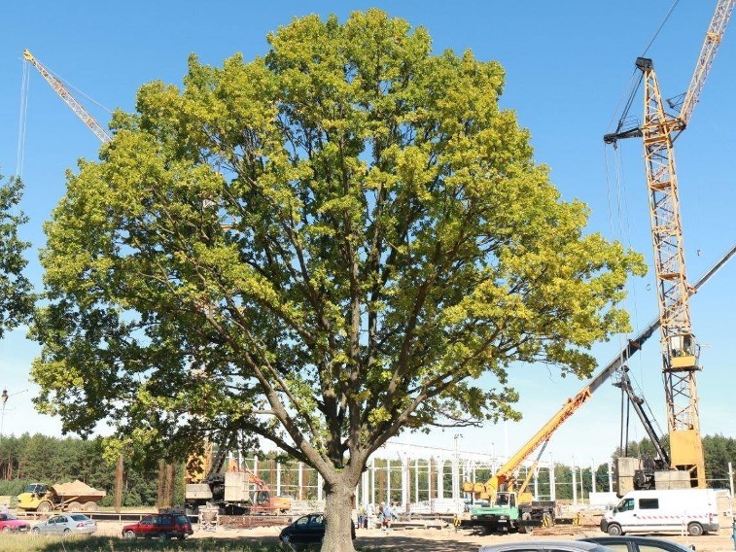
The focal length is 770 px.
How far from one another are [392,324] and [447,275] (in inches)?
80.1

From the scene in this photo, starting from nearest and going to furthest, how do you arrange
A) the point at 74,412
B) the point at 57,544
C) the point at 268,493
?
1. the point at 74,412
2. the point at 57,544
3. the point at 268,493

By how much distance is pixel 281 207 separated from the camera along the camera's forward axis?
66.7ft

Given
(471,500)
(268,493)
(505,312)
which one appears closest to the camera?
(505,312)

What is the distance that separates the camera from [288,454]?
23.8 m

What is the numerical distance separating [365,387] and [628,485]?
3235cm

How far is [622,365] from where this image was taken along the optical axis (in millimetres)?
50464

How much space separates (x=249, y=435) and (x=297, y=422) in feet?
8.36

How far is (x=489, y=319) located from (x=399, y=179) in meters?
4.23

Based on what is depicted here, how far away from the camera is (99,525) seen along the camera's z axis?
168ft

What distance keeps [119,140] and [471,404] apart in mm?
12039

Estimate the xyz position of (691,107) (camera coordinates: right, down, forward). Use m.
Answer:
(23.25, -12.12, 55.94)

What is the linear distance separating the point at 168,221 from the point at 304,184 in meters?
3.97

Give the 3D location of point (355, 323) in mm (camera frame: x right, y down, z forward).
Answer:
(-359, 1335, 21919)

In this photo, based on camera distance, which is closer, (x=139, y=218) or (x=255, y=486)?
(x=139, y=218)

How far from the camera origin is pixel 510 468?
46.1 m

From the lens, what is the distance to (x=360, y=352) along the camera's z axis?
74.2 ft

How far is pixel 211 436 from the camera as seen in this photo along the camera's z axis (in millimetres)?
24057

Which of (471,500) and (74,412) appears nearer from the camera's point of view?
(74,412)

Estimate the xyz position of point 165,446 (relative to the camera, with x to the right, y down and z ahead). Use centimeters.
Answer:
(-592, 499, 2256)

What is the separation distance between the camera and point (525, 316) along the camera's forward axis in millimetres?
18243

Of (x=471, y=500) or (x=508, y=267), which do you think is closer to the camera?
(x=508, y=267)

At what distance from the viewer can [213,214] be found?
21.4m
